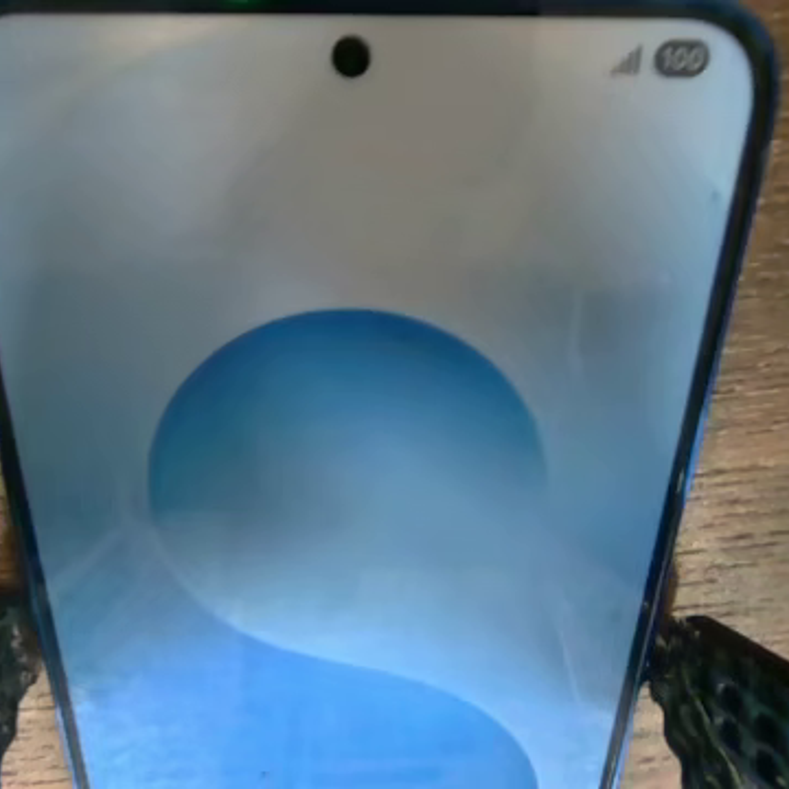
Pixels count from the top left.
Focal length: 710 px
(1) how far to the phone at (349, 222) from the fingertips
Solution: 57 millimetres
